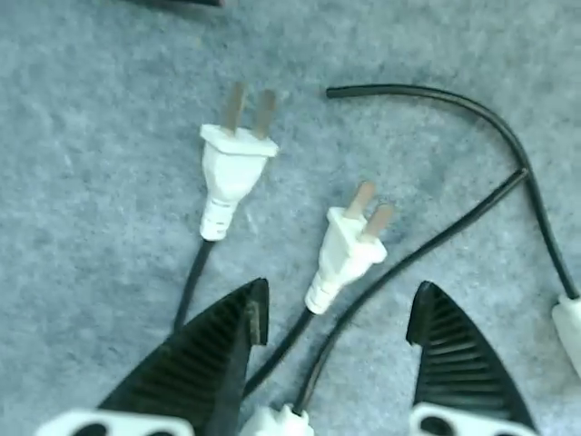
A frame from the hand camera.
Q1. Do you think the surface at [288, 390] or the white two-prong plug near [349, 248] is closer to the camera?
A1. The white two-prong plug near [349, 248]

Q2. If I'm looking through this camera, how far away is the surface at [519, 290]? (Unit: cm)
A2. 16.1 centimeters

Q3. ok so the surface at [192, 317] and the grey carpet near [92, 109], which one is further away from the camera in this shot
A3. The surface at [192, 317]

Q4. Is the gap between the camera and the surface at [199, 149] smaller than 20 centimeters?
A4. Yes

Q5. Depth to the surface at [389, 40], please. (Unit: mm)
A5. 133 millimeters

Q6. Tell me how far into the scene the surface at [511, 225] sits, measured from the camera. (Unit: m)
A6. 0.152 meters

